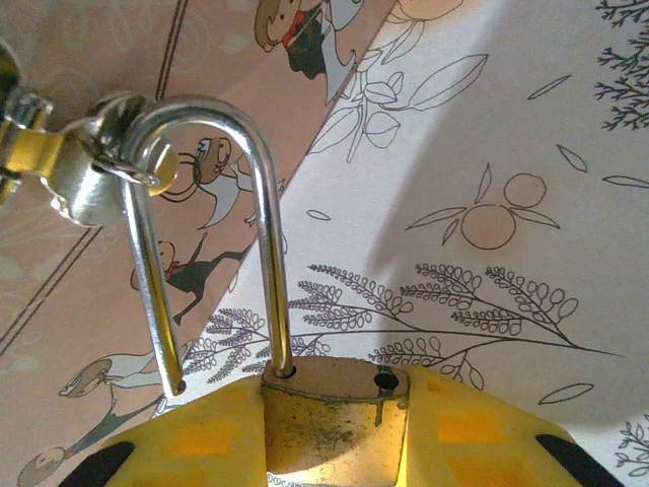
- Range to the spot at pixel (409, 268)?
- 0.098m
- The spot at pixel (335, 457) — depth?
- 0.079m
- Say the depth of the spot at pixel (392, 300).
- 0.098m
- Roughly how far is the spot at pixel (338, 376) from the spot at pixel (478, 442) in the actual scene?
- 0.031m
- I want to know how far the spot at pixel (392, 300) is from the spot at pixel (229, 447).
- 0.052m
- What is the distance between the camera and the spot at pixel (455, 273)?
- 0.093m
- The spot at pixel (478, 442) and the spot at pixel (338, 376): which of them is farther from the lens?
- the spot at pixel (338, 376)
- Checking: how far is the spot at pixel (229, 447) from my camera right now?
- 0.062m
